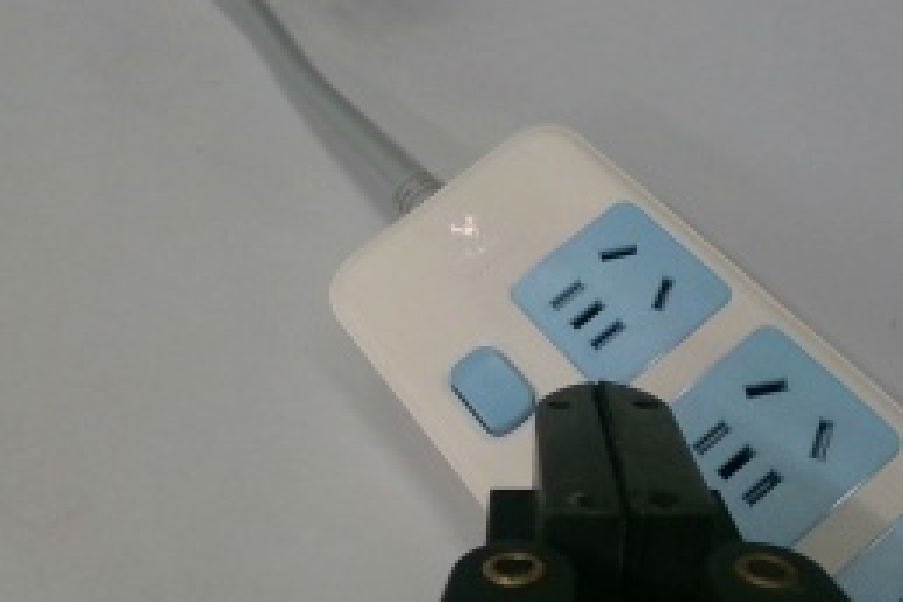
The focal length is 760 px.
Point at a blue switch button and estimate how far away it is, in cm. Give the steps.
Location: (488, 383)
Edges: (472, 411), (514, 369)
Size in the image = √((514 − 472)² + (411 − 369)²) = 59 px
Real size ≈ 1.2 cm
Depth = focal length × real size / size in the image = 760 × 1.2 / 59 = 15.5 cm
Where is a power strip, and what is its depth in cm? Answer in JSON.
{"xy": [540, 288], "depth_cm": 16.0}
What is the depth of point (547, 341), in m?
0.154
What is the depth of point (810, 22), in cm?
21.0
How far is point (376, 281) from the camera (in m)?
0.169
